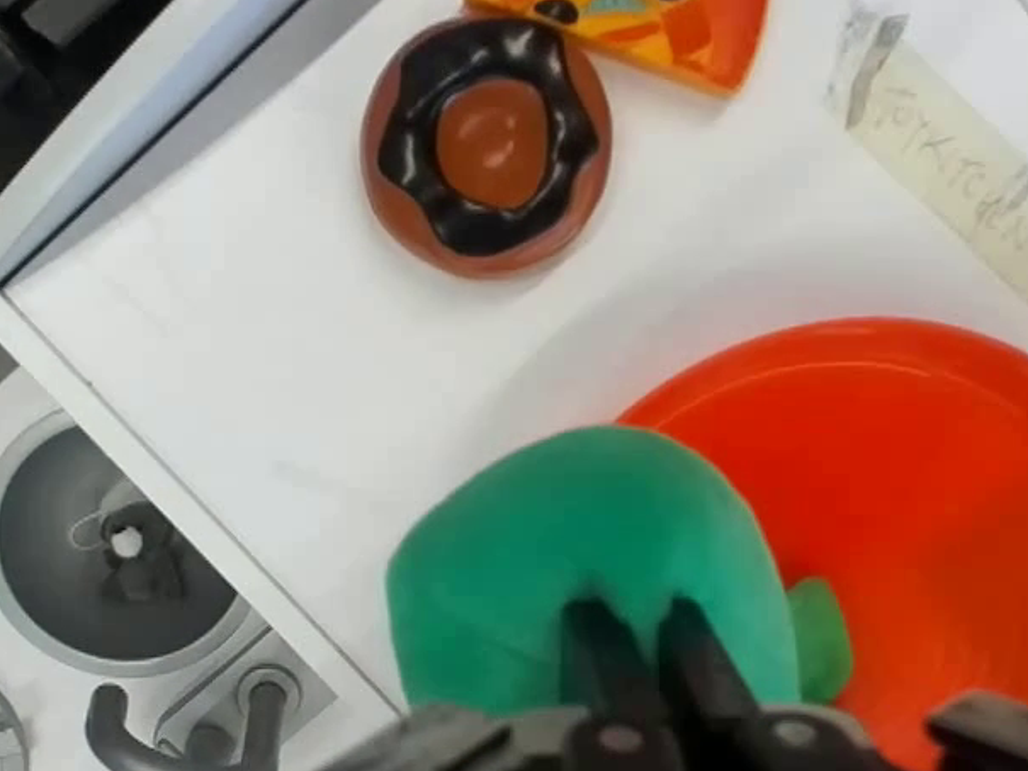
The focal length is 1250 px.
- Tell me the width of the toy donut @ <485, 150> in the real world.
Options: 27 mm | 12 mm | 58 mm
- 58 mm
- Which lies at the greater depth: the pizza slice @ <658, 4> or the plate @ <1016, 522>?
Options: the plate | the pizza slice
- the plate
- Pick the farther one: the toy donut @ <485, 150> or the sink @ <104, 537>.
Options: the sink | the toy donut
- the sink
